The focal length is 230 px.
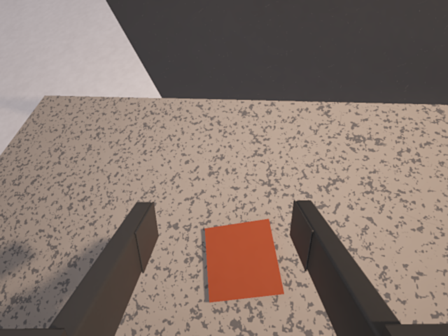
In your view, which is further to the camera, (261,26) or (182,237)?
(261,26)

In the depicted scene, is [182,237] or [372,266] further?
[182,237]

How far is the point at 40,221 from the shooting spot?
0.950 ft

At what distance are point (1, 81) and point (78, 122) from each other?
2.400 meters

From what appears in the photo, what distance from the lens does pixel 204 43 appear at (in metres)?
0.592

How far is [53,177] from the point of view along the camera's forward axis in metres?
0.321

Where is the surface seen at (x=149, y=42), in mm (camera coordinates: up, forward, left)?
(347, 623, 204)

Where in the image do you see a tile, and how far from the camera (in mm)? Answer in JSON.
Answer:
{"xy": [242, 262], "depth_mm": 220}

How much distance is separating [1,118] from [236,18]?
2057 mm

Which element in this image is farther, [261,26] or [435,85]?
[435,85]

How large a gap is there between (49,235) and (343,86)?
2.333ft

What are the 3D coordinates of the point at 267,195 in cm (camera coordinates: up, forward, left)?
(-3.1, 25.0, -4.9)

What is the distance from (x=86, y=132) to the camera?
35.2cm

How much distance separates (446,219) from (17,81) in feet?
8.778

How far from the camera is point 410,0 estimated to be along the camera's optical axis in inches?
16.64

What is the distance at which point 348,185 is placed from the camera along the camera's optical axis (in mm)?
239

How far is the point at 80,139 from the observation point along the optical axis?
348 mm

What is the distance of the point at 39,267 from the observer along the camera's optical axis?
260mm
